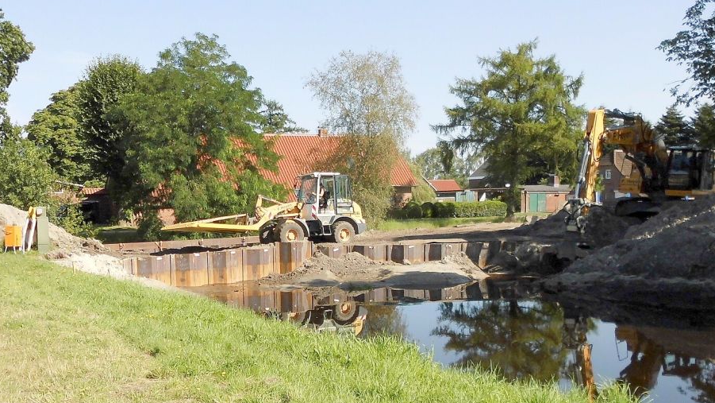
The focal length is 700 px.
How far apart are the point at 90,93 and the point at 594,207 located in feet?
85.0

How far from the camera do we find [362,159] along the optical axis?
112 feet

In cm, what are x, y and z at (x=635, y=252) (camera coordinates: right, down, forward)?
(701, 128, 1781)

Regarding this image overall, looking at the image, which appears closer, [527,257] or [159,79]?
[527,257]

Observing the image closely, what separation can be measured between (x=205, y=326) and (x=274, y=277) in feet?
38.0

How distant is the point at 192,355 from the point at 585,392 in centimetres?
393

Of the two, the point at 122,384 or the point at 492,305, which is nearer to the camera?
the point at 122,384

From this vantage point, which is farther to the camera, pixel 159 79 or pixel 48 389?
pixel 159 79

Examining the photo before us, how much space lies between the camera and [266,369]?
6.34 metres

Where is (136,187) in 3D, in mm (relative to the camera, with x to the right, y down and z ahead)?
(-9171, -592, 28914)

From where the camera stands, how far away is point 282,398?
5497mm

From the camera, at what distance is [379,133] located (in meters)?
34.0

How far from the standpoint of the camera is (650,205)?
2309cm

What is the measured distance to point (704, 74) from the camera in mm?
24719

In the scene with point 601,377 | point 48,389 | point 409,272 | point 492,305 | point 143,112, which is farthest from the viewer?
point 143,112

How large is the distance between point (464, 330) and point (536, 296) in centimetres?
512

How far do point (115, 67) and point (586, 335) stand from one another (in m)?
30.8

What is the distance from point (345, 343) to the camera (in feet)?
26.0

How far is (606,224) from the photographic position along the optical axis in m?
22.1

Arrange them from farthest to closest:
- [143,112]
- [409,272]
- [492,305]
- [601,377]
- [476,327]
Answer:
[143,112] → [409,272] → [492,305] → [476,327] → [601,377]

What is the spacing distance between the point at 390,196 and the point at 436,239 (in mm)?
7411

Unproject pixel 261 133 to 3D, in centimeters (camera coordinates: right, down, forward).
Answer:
(-417, -293, 3036)

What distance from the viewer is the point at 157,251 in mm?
24231
